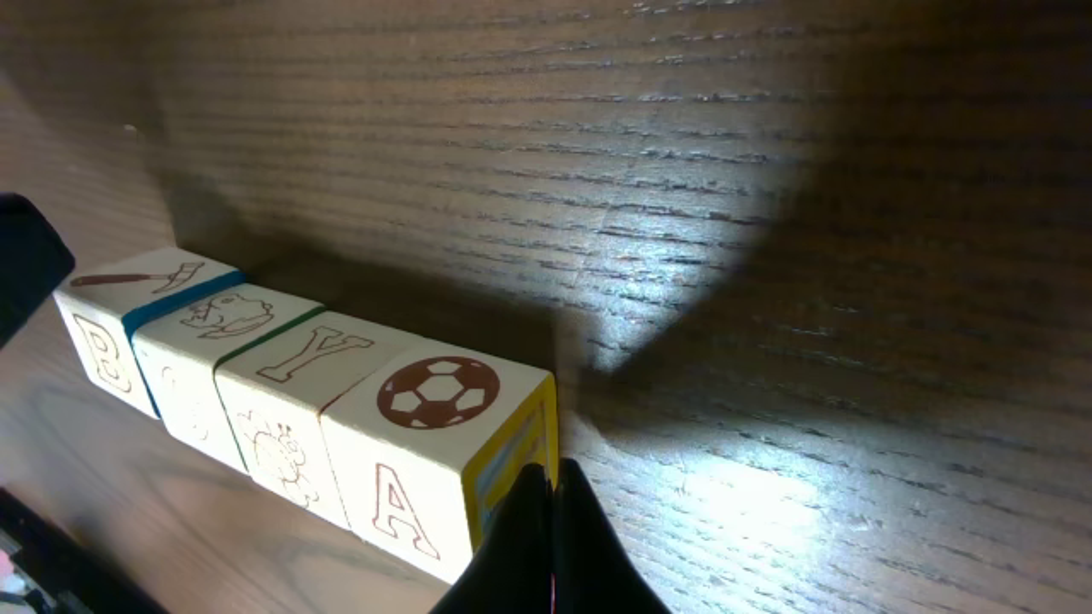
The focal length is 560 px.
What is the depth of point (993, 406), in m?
0.07
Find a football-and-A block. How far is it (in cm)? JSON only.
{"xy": [437, 428], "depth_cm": 8.6}
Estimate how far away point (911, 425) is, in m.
0.07
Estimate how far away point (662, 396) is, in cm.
9.1
